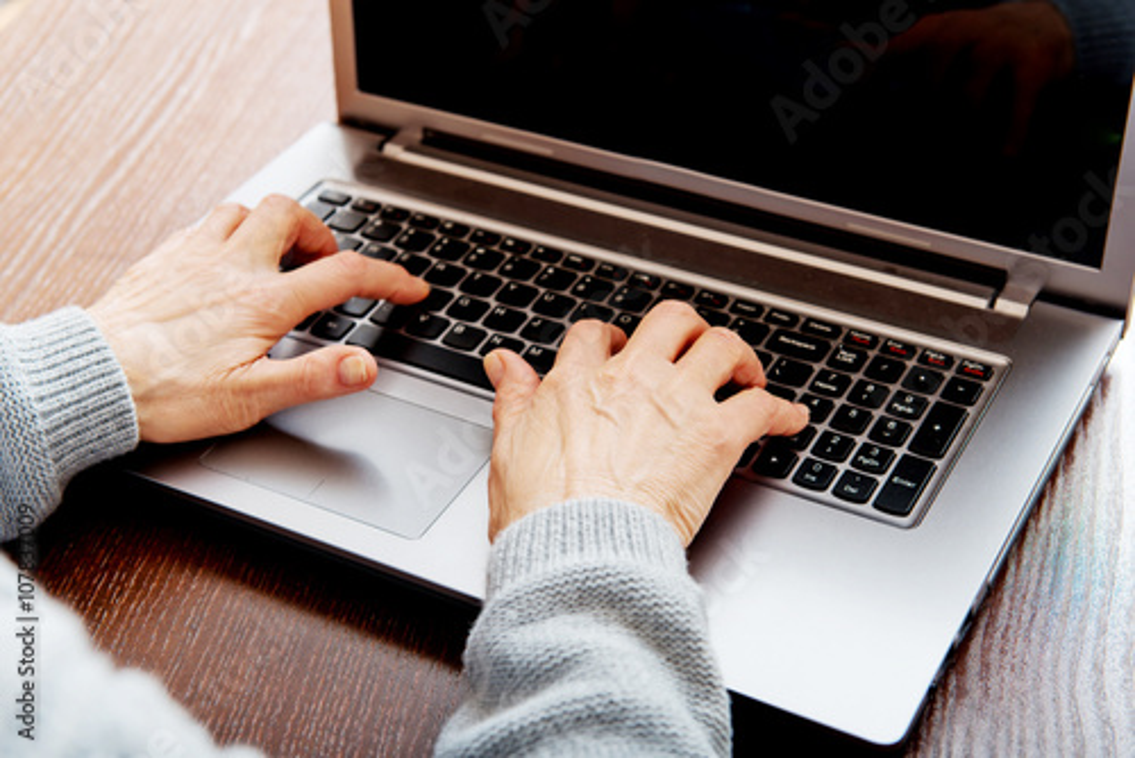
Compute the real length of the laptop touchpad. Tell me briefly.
115 mm, roughly.
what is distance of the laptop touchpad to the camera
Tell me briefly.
Roughly 767 mm from the viewpoint.
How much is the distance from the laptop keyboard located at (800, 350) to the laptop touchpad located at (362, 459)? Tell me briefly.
Around 196 mm.
